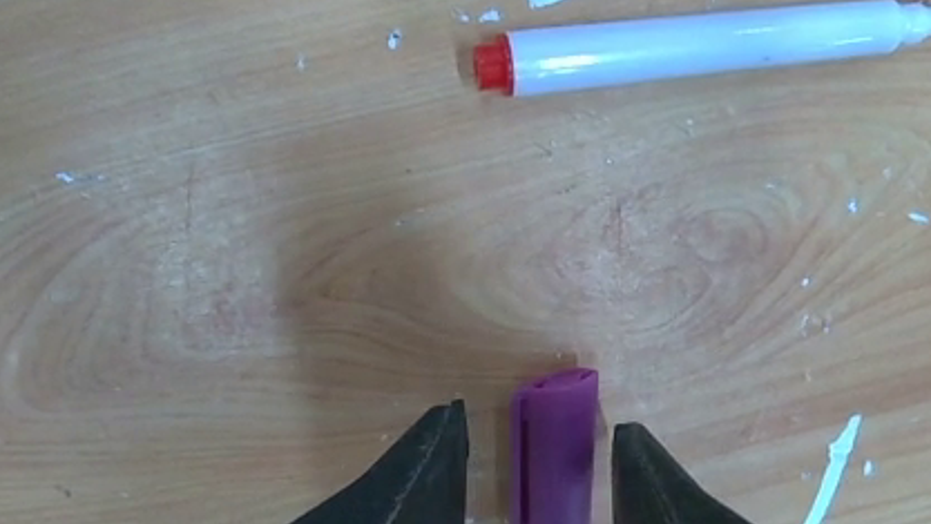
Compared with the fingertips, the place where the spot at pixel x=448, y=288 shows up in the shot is higher.
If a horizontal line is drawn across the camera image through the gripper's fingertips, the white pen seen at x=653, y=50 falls above it.
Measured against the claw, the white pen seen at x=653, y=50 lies right.
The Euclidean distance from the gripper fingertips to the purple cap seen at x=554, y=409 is 0.6cm.
